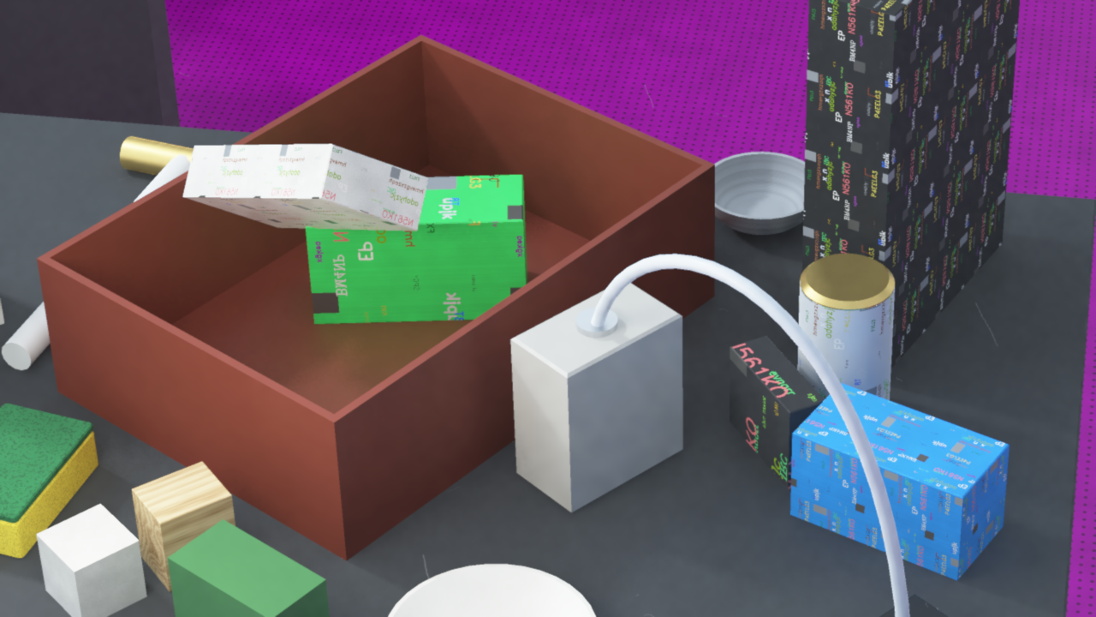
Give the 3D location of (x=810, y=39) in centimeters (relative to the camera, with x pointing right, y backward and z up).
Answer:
(18.1, -204.6, 18.5)

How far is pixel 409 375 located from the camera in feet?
6.590

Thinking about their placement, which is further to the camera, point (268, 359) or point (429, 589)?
point (268, 359)

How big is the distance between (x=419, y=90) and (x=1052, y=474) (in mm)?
617

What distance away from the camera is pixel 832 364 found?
82.01 inches

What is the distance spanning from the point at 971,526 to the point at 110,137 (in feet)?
2.834

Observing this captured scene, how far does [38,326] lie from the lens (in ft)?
7.299

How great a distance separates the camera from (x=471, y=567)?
78.38 inches

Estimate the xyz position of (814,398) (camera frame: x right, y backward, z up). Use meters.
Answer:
(0.184, -2.053, -0.062)

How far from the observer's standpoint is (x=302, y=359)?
2.217m

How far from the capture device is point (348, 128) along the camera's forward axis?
2331mm

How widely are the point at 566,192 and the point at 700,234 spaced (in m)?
0.146

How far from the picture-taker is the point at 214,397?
2.051 m

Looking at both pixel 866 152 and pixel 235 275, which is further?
pixel 235 275

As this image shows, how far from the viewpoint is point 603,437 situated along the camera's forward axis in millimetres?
2051

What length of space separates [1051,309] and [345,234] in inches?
21.04

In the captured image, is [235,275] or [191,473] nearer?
[191,473]
